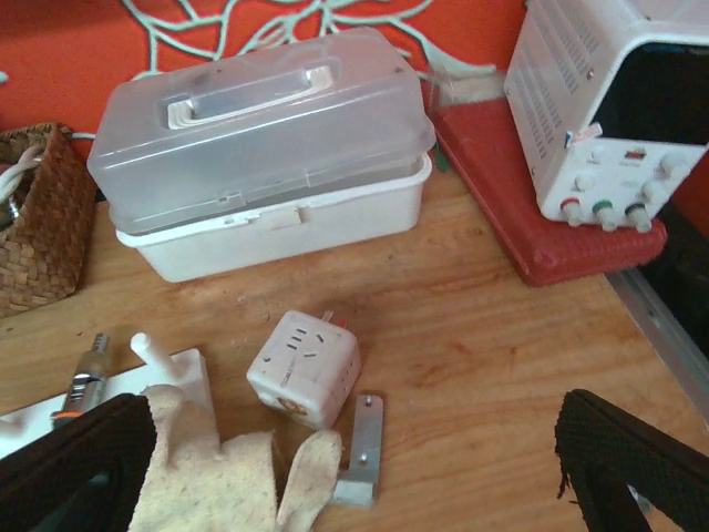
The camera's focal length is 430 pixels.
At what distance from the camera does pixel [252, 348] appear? 0.352 metres.
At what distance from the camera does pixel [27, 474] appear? 0.062 metres.
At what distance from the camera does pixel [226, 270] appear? 0.400 metres.
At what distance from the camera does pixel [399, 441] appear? 0.297 metres.
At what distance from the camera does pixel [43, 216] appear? 0.368 metres.
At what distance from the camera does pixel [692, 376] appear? 0.318 metres.
